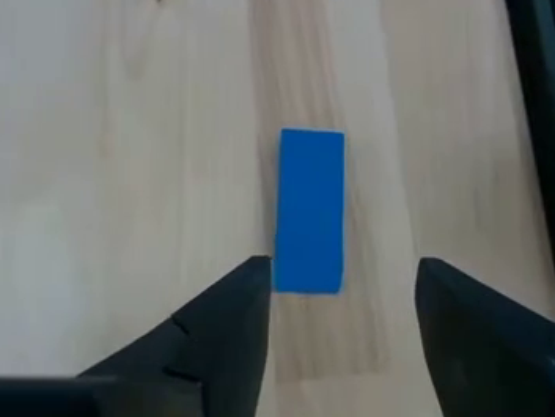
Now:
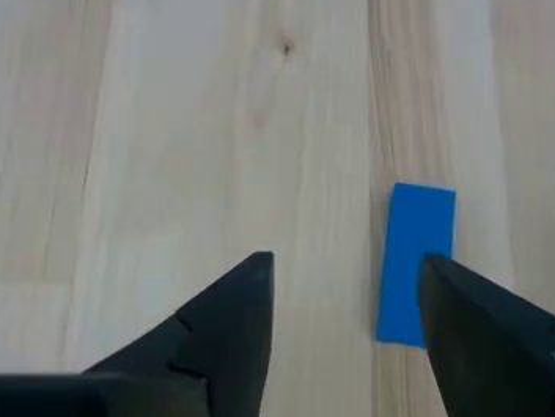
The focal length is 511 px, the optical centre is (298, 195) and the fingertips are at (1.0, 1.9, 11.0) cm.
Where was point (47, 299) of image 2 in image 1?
out of view
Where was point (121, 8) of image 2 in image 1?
out of view
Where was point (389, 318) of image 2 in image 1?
[284, 268]
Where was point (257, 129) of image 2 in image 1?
[132, 82]
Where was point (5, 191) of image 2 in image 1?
out of view
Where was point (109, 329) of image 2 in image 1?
out of view
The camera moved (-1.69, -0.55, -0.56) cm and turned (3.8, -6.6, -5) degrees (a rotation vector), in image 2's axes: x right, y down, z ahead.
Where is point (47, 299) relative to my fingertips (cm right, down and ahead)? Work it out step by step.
Same point in image 1: out of view, so can't triangulate
Depth by eye ≈ 15.8 cm
Right of the camera = (x − centre x) × depth ÷ focal length = (47 − 298) × 15.8 ÷ 511 = -7.8 cm
Down from the camera = (y − centre y) × depth ÷ focal length = (299 − 195) × 15.8 ÷ 511 = 3.2 cm
Offset = (right, down, depth) − fingertips = (-7.8, 3.2, 15.8) − (1.0, 1.9, 11.0) = (-8.8, 1.3, 4.8) cm
Between the fingers? no
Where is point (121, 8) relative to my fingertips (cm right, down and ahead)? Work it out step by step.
Same point in image 1: out of view, so can't triangulate
Depth by eye ≈ 18.9 cm
Right of the camera = (x − centre x) × depth ÷ focal length = (121 − 298) × 18.9 ÷ 511 = -6.5 cm
Down from the camera = (y − centre y) × depth ÷ focal length = (8 − 195) × 18.9 ÷ 511 = -6.9 cm
Offset = (right, down, depth) − fingertips = (-6.5, -6.9, 18.9) − (1.0, 1.9, 11.0) = (-7.5, -8.8, 7.9) cm
Between the fingers? no
